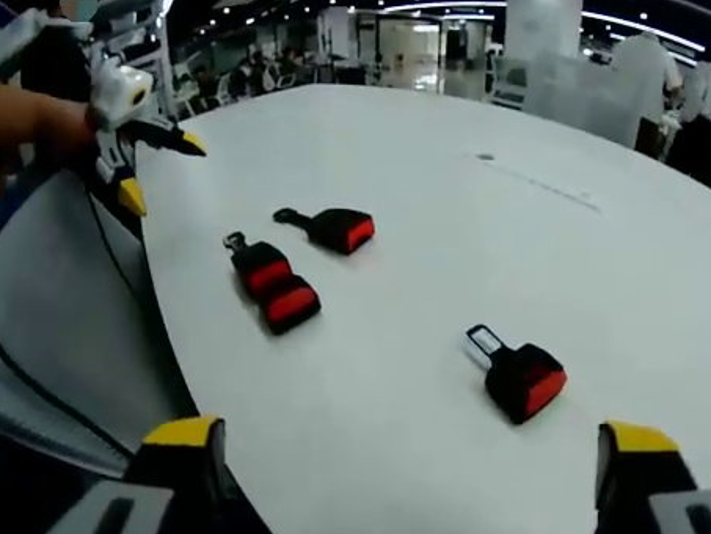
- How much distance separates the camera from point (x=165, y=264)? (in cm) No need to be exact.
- Roughly 41 centimetres from the viewpoint.
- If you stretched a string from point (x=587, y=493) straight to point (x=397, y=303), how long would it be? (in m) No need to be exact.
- 0.23 metres or so.
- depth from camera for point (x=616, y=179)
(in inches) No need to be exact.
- About 21 inches.
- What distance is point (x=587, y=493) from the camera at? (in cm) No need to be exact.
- It's roughly 14 centimetres from the lens.
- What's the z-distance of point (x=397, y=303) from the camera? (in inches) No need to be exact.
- Its depth is about 12 inches.
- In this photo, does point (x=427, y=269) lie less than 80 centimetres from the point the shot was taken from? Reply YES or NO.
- YES
